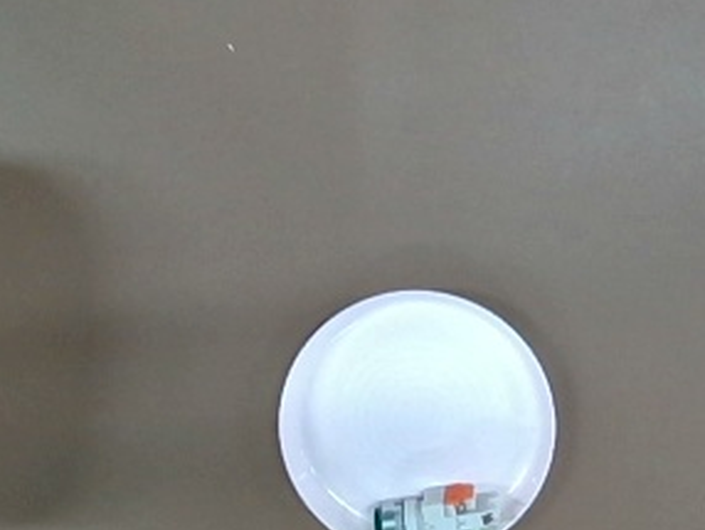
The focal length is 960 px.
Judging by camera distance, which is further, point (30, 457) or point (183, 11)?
point (30, 457)

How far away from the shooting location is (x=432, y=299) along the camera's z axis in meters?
0.625

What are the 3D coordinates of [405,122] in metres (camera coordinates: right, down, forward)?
(0.036, -0.094, 0.633)

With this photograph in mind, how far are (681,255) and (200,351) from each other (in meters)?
0.331

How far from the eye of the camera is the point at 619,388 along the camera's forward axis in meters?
0.625

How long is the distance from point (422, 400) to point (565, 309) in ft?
0.373

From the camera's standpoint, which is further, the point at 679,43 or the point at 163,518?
the point at 163,518

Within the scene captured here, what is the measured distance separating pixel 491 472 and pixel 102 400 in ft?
0.892

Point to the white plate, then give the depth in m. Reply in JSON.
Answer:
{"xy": [420, 393], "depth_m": 0.641}

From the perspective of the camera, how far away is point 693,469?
0.621 metres

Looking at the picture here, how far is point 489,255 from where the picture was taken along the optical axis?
63.2cm

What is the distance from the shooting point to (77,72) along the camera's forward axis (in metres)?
0.668

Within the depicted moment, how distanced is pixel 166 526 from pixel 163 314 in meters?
0.149

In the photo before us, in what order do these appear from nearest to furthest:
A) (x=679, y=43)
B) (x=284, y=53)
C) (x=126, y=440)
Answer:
1. (x=679, y=43)
2. (x=284, y=53)
3. (x=126, y=440)

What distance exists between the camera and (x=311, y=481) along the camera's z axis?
0.649m

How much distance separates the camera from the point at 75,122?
672 mm

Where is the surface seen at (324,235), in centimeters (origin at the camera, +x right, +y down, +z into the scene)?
(-1.7, -2.0, 65.0)

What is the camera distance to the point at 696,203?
605mm
